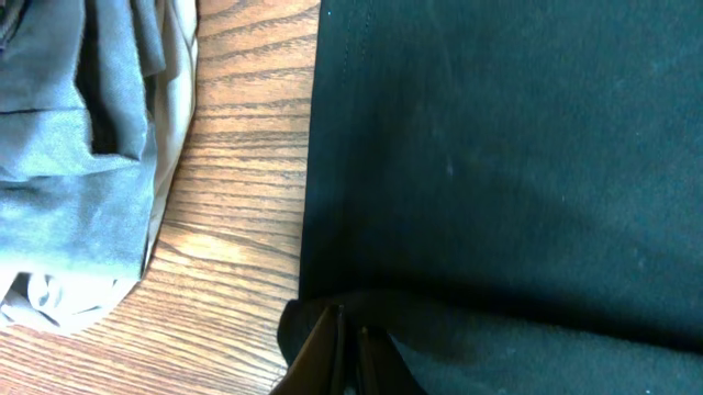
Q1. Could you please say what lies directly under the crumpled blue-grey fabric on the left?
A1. Whitish fabric

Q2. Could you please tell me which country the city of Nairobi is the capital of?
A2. Nairobi is the capital of Kenya.

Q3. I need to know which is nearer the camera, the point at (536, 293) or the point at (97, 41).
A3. the point at (97, 41)

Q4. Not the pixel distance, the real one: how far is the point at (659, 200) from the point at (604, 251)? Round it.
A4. 1 inch

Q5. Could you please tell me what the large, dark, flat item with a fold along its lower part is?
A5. It is a piece of dark fabric, folded over near the bottom of the photo.

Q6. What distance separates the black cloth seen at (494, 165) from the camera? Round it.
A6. 5 inches

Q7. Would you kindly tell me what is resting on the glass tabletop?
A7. The surface is not glass; it has a visible wood grain.

